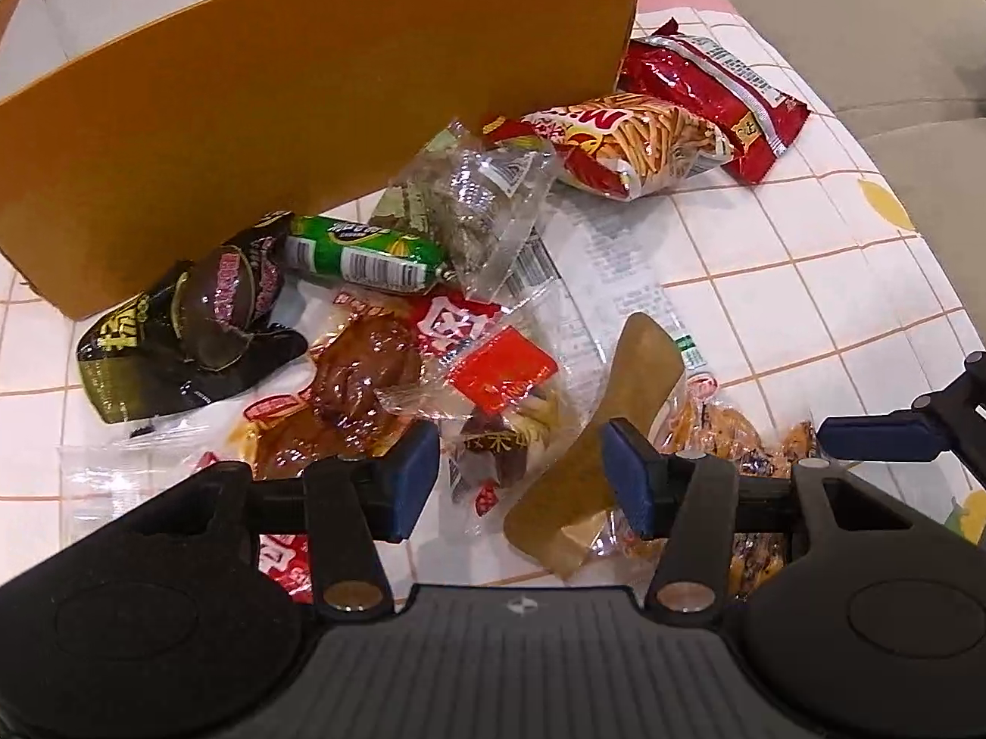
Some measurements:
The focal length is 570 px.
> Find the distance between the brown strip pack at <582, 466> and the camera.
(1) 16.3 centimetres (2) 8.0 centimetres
1
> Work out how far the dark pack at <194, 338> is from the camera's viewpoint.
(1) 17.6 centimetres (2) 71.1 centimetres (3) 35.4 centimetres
1
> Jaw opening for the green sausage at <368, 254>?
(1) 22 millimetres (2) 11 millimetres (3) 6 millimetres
1
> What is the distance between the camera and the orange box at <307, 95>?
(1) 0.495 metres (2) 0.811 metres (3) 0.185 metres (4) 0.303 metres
3
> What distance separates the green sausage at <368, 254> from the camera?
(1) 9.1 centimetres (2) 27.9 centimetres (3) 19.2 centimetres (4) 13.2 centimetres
3
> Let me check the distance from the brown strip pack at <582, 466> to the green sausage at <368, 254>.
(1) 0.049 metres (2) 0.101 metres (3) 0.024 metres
2
